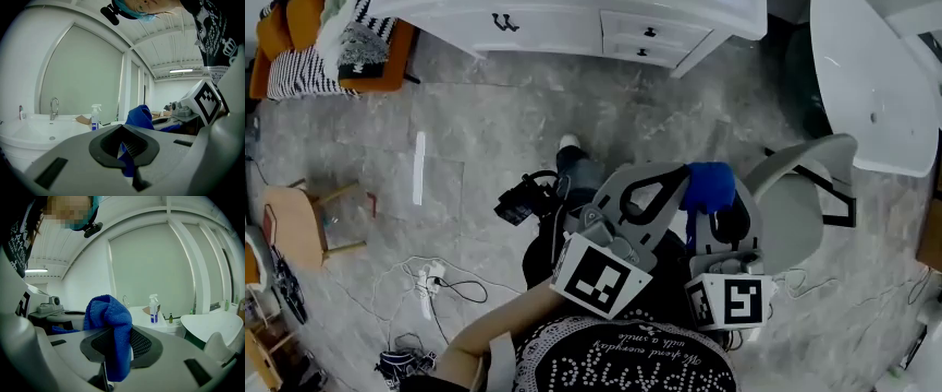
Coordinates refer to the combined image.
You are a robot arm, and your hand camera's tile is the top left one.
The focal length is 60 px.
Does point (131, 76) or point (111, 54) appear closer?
point (111, 54)

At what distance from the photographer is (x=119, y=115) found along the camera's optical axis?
1472 millimetres

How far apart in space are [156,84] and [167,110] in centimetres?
194.7

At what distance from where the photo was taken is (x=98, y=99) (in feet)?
3.531

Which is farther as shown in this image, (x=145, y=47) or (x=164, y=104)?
(x=164, y=104)

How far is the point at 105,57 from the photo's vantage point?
3.730 feet

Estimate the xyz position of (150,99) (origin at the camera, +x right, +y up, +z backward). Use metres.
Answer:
(1.583, -0.156, -2.890)

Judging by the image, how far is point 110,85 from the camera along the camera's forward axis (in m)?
1.282

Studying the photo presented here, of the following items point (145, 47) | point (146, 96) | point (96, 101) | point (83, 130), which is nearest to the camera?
point (83, 130)

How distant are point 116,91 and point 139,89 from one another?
1.210 metres

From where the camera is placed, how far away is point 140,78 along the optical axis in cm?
224.4

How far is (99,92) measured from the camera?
42.90 inches

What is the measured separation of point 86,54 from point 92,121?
3.718ft

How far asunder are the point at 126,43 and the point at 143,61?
1083 millimetres

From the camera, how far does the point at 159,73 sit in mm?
2815

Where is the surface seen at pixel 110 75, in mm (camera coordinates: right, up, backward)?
(-258, 493, -1256)

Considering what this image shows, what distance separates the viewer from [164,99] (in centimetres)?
297.4
